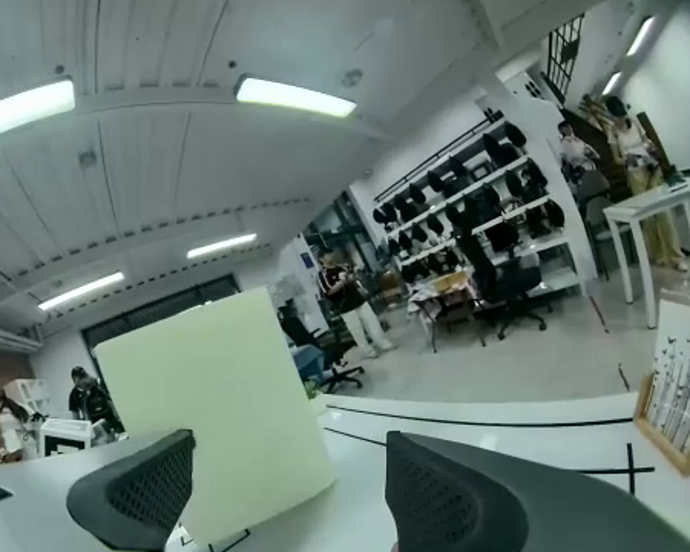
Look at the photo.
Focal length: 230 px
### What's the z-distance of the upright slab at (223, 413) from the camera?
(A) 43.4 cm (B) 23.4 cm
B

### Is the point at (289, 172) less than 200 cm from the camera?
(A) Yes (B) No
B

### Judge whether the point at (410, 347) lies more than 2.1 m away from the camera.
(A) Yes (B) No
A

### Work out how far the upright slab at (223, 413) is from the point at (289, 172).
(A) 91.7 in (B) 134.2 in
B

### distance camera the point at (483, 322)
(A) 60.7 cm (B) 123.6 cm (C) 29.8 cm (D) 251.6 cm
D

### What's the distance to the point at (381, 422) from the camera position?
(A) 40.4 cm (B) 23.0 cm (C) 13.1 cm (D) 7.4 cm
A

